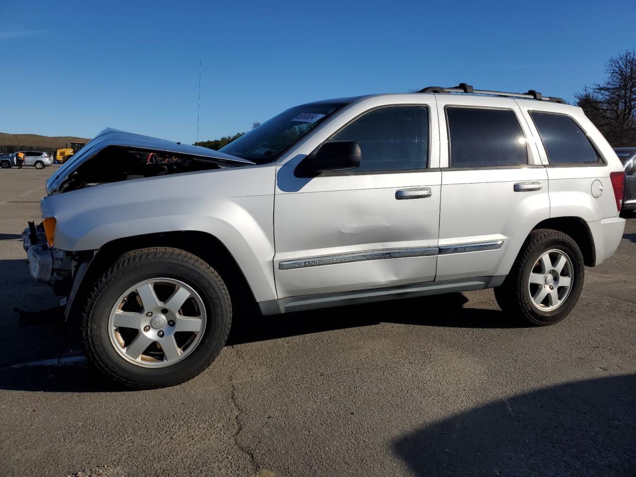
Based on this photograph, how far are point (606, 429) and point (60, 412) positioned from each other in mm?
3014

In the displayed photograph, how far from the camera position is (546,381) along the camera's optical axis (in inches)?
139

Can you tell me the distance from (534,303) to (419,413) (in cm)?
190

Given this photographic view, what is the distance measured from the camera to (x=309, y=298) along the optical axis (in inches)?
146

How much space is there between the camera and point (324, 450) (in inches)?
107

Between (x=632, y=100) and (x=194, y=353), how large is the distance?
37934 millimetres

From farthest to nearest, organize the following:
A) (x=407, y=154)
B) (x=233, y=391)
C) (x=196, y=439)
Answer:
(x=407, y=154) > (x=233, y=391) > (x=196, y=439)

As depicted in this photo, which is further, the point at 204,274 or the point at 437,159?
the point at 437,159

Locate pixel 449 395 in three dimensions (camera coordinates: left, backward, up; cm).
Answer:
(-81, -332, -96)

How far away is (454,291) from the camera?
4285mm

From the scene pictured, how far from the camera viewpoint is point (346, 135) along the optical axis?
3824mm

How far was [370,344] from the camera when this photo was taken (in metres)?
4.15

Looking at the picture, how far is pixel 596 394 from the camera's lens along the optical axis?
335 centimetres

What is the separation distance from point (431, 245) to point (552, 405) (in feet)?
4.36

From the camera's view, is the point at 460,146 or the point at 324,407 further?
the point at 460,146

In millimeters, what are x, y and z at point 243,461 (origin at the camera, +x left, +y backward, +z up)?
(358, -2613, -1073)

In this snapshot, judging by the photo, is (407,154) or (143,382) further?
(407,154)

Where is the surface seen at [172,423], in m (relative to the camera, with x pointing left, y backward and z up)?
(0.79, -2.96, -1.01)

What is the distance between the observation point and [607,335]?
14.5 ft

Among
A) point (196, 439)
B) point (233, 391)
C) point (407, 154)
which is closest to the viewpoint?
point (196, 439)

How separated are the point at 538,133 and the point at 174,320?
3241 mm

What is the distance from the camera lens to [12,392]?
10.7 feet

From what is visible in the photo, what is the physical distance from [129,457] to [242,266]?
129 cm
